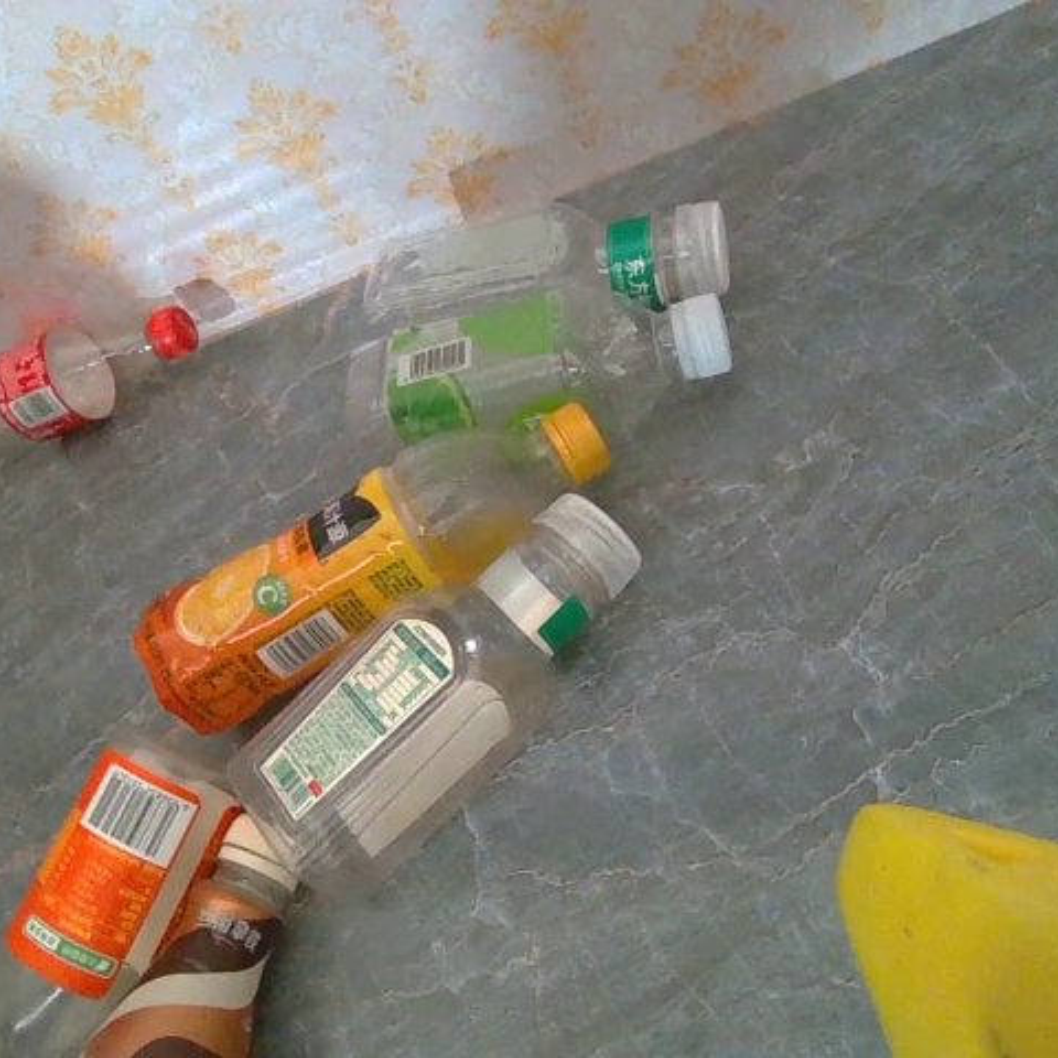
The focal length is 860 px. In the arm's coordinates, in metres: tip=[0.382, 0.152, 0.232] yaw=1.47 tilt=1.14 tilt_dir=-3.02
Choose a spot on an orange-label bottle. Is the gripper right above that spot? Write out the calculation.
Orange-label bottle: pixel (272, 618)
Going straight down, the gripper lands at: (735, 1030)
Gap right in the image ≈ -0.134 m
Gap up in the image ≈ 0.141 m
Image right, in the arm's axes = (cos(yaw), sin(yaw)) = (cos(1.47), sin(1.47)) = (0.101, 0.995)
Image up, in the arm's axes = (-sin(yaw), cos(yaw)) = (-0.995, 0.101)
Move = gap right × image right + gap up × image up = -0.134 × (0.101, 0.995) + 0.141 × (-0.995, 0.101) = (-0.154, -0.119) m
New position = tip + move = (0.382, 0.152) + (-0.154, -0.119) = (0.228, 0.033) m
Length of the move = √((-0.154)² + (-0.119)²) = 0.195 m
Lined up (within 0.02 m)? 0.195 ≥ 0.02, so no
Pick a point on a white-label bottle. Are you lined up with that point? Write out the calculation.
White-label bottle: pixel (400, 739)
Going straight down, the gripper lands at: (735, 1030)
Gap right in the image ≈ -0.079 m
Gap up in the image ≈ 0.082 m
Image right, in the arm's axes = (cos(yaw), sin(yaw)) = (cos(1.47), sin(1.47)) = (0.101, 0.995)
Image up, in the arm's axes = (-sin(yaw), cos(yaw)) = (-0.995, 0.101)
Move = gap right × image right + gap up × image up = -0.079 × (0.101, 0.995) + 0.082 × (-0.995, 0.101) = (-0.090, -0.070) m
New position = tip + move = (0.382, 0.152) + (-0.090, -0.070) = (0.292, 0.082) m
Length of the move = √((-0.090)² + (-0.070)²) = 0.114 m
Lined up (within 0.02 m)? 0.114 ≥ 0.02, so no
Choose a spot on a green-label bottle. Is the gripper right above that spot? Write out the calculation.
Green-label bottle: pixel (488, 364)
Going straight down, the gripper lands at: (735, 1030)
Gap right in the image ≈ -0.037 m
Gap up in the image ≈ 0.233 m
Image right, in the arm's axes = (cos(yaw), sin(yaw)) = (cos(1.47), sin(1.47)) = (0.101, 0.995)
Image up, in the arm's axes = (-sin(yaw), cos(yaw)) = (-0.995, 0.101)
Move = gap right × image right + gap up × image up = -0.037 × (0.101, 0.995) + 0.233 × (-0.995, 0.101) = (-0.236, -0.013) m
New position = tip + move = (0.382, 0.152) + (-0.236, -0.013) = (0.146, 0.139) m
Length of the move = √((-0.236)² + (-0.013)²) = 0.236 m
Lined up (within 0.02 m)? 0.236 ≥ 0.02, so no
